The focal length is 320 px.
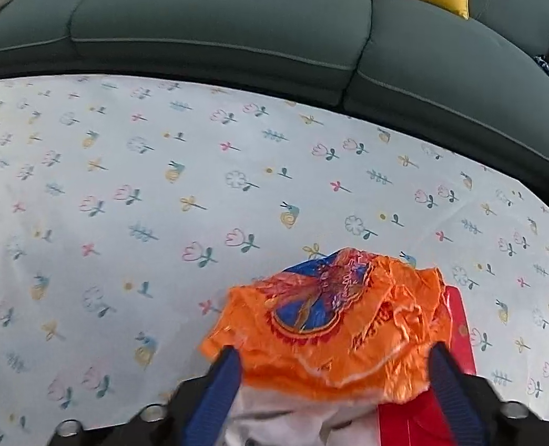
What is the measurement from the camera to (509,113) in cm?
55.4

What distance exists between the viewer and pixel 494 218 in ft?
0.88

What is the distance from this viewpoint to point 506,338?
204mm

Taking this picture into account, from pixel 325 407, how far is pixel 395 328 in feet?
0.20

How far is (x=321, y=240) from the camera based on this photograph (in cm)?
23.2

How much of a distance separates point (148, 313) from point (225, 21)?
59.6 cm

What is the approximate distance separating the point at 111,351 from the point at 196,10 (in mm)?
650

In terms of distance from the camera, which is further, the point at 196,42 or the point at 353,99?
the point at 353,99

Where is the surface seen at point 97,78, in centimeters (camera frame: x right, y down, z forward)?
(-20.7, -16.7, 30.2)

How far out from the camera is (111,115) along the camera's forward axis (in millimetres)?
274

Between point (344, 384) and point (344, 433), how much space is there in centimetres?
5.3

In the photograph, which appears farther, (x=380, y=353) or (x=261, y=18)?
(x=261, y=18)

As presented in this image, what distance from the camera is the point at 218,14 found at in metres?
0.56

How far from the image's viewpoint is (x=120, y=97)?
28.8 centimetres

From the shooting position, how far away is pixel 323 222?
9.45 inches

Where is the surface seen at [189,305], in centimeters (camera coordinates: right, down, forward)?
(-5.6, 5.1, 19.8)

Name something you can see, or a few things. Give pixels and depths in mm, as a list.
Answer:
- pale blue flower-printed cloth (132, 214): 226 mm
- dark teal sofa (227, 14): 560 mm
- crumpled orange plastic wrapper (332, 324): 134 mm

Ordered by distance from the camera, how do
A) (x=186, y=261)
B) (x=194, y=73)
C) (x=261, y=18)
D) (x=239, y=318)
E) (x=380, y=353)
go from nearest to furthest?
(x=380, y=353) < (x=239, y=318) < (x=186, y=261) < (x=261, y=18) < (x=194, y=73)
